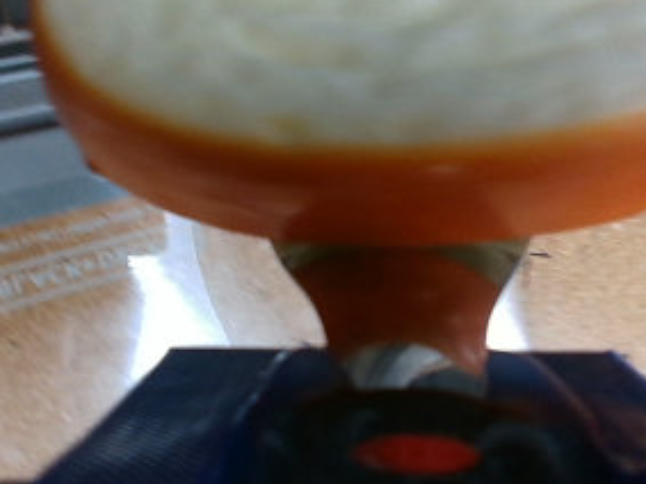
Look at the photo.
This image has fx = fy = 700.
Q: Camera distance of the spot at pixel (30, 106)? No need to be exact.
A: 0.18 m
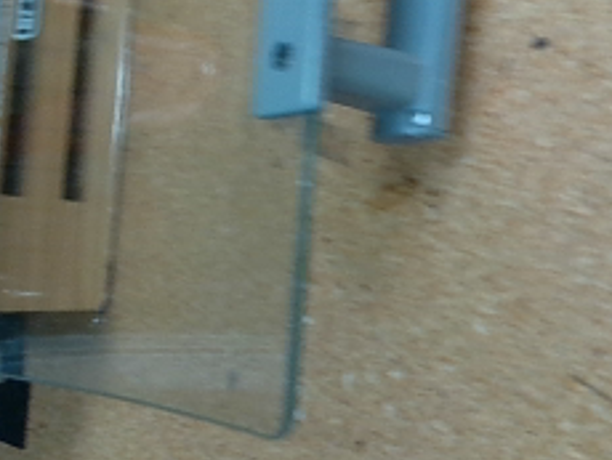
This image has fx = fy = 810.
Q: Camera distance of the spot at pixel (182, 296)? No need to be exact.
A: 0.31 m
